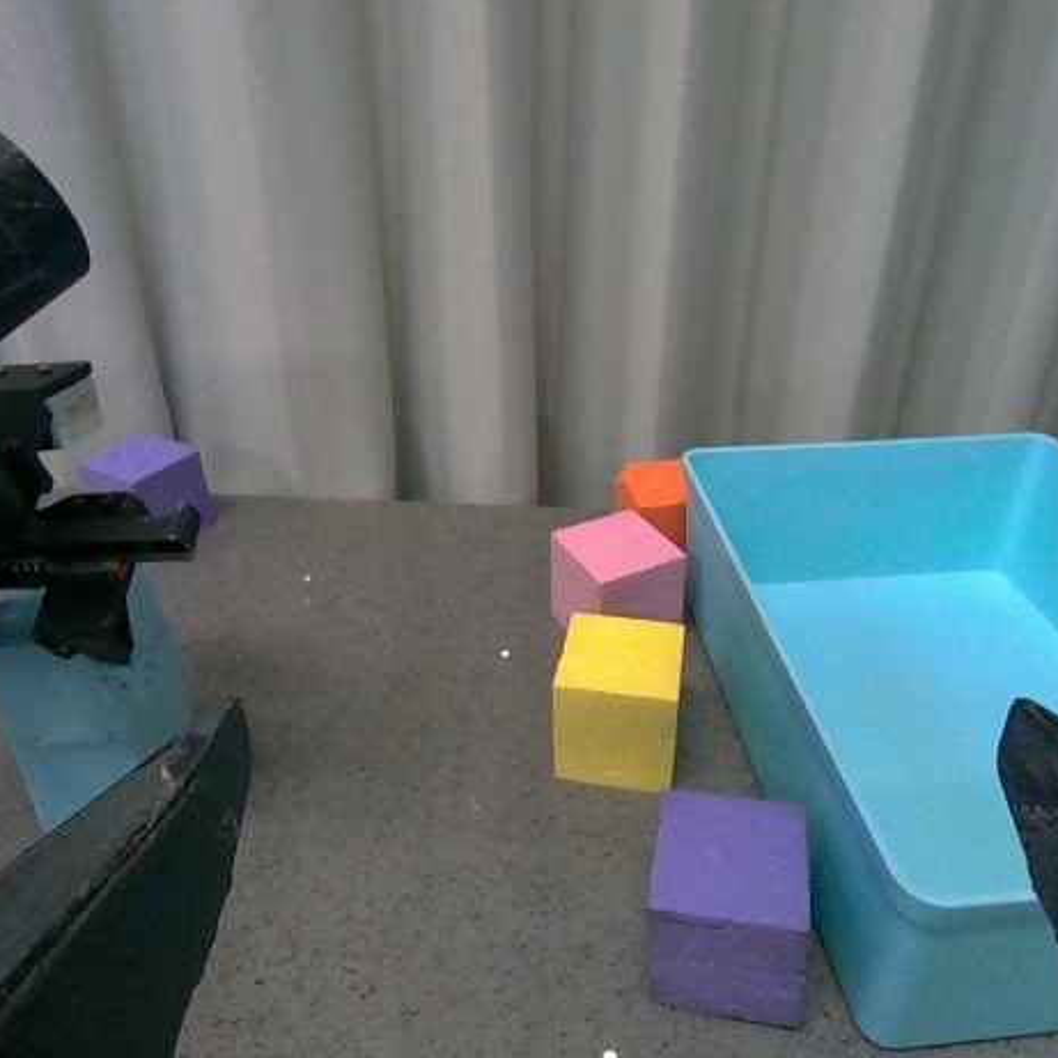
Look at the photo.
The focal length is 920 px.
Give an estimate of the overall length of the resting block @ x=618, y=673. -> 8.2 centimetres
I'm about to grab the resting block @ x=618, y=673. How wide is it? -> 5.7 centimetres
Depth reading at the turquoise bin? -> 59.4 centimetres
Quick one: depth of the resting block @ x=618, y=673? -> 43.1 centimetres
